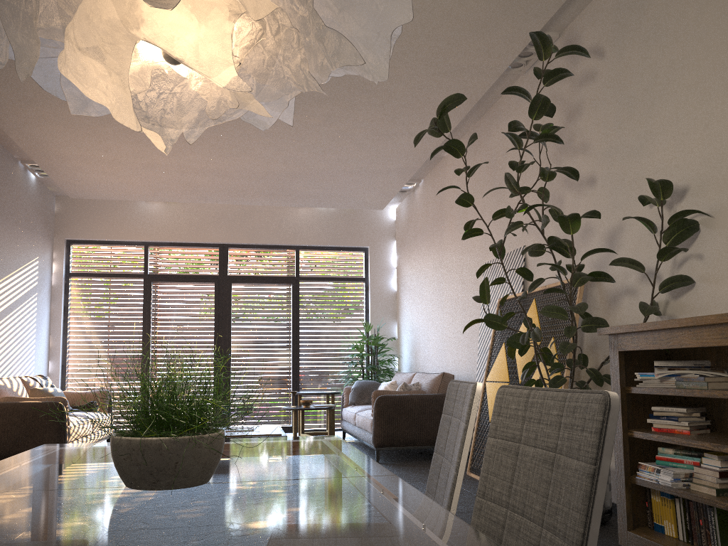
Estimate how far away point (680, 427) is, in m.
3.25
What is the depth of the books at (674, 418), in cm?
328.0
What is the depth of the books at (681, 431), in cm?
326.2
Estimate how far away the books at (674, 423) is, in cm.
327.0
